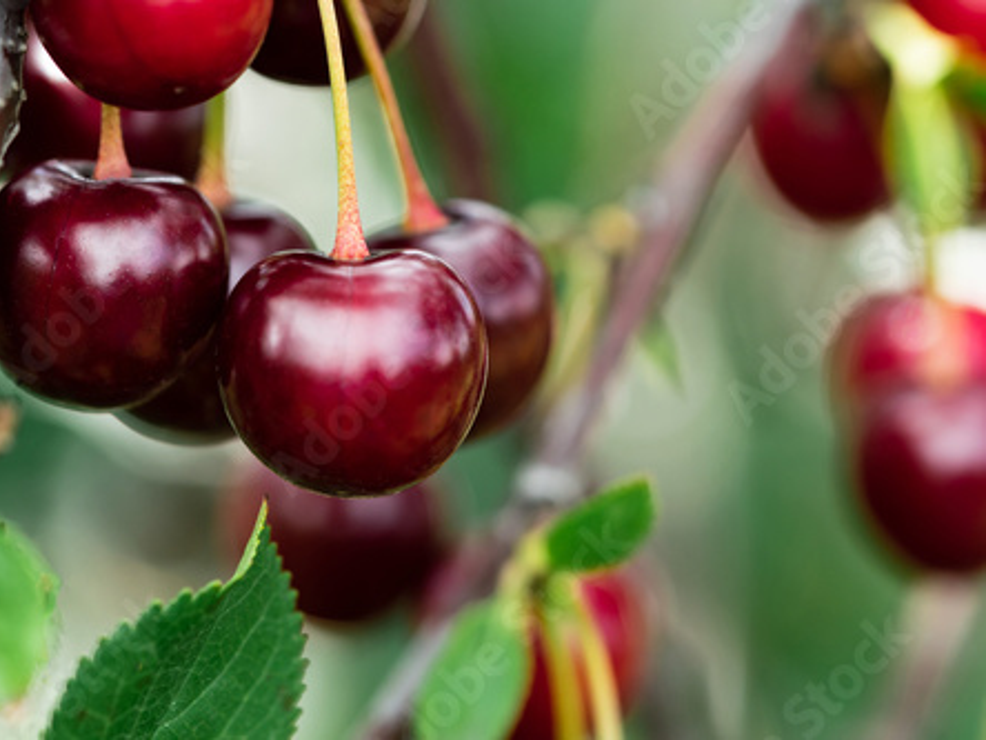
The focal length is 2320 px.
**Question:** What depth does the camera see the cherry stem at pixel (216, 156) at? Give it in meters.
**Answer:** roughly 0.237 m

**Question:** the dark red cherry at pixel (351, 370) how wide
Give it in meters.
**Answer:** roughly 0.022 m

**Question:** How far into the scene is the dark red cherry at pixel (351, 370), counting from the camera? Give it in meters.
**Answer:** roughly 0.193 m

